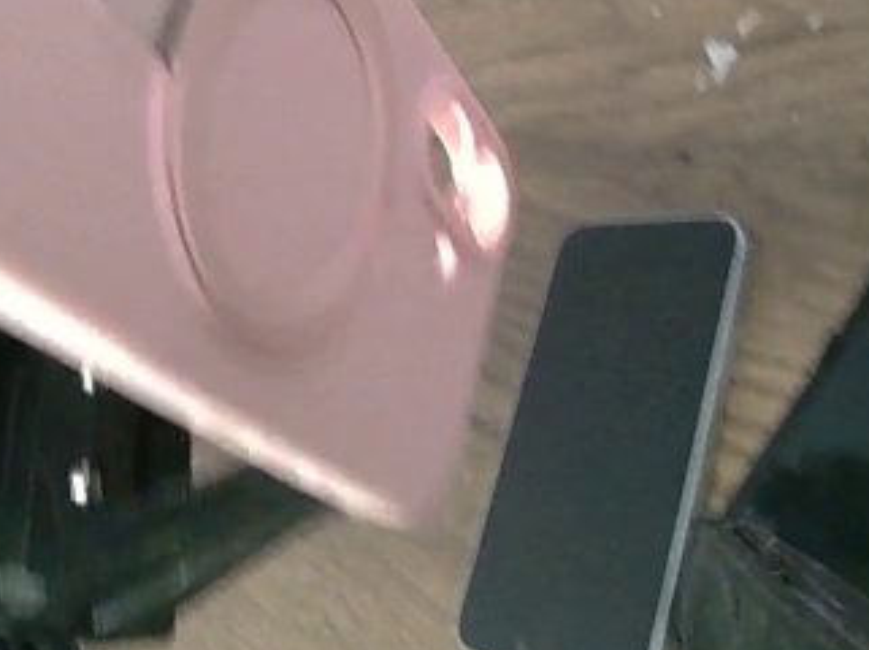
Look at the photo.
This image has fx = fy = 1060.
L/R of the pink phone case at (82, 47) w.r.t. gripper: left
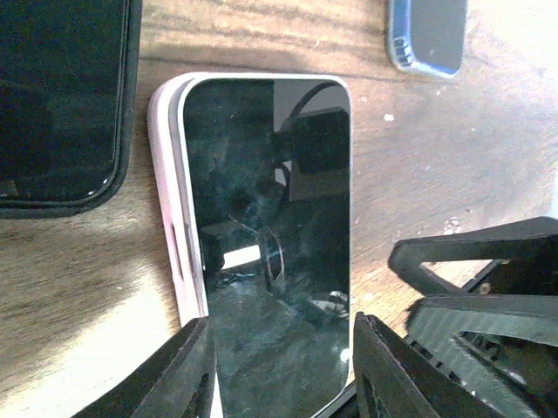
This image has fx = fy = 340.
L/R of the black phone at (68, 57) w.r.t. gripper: left
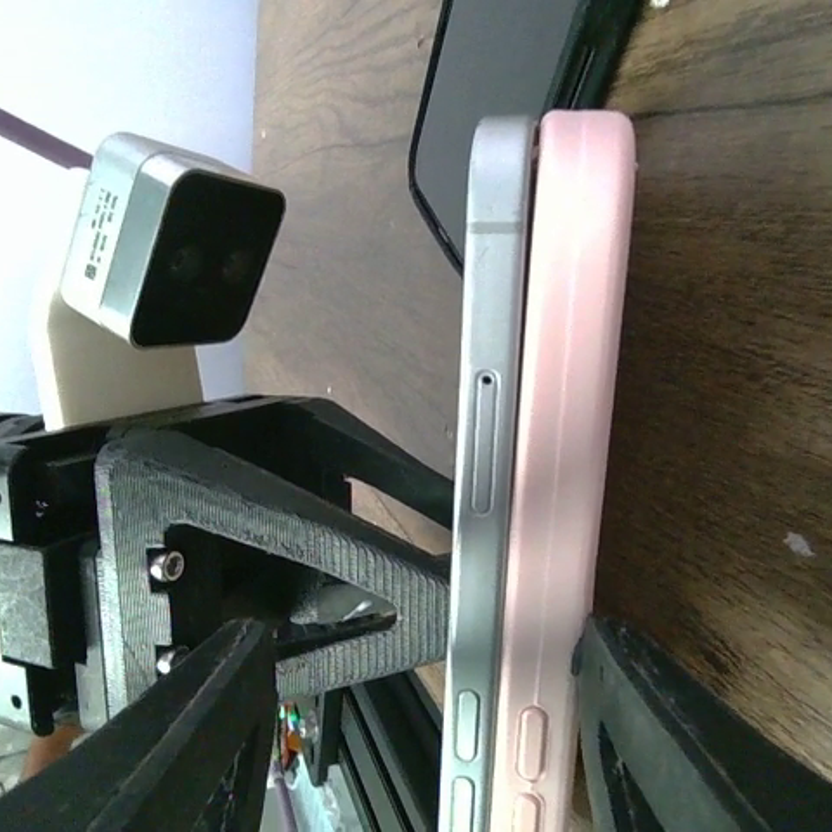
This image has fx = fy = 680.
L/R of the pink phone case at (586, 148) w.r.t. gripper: right
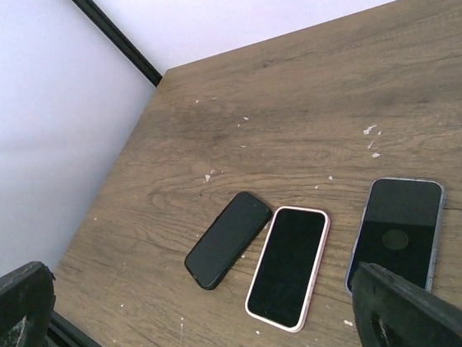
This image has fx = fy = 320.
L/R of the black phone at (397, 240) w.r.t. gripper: right
